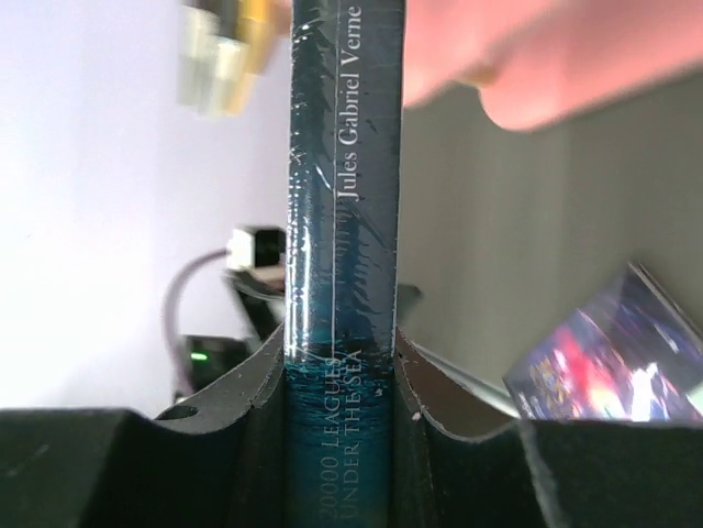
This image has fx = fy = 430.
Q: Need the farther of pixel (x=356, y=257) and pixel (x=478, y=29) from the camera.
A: Pixel (x=478, y=29).
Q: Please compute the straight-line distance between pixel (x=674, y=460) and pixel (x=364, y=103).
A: 8.3 cm.
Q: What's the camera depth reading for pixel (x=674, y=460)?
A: 3.2 cm.
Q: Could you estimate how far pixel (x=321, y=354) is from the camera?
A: 9.4 cm.
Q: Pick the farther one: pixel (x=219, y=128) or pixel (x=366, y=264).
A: Pixel (x=219, y=128).
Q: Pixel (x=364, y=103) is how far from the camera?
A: 9.4 cm.
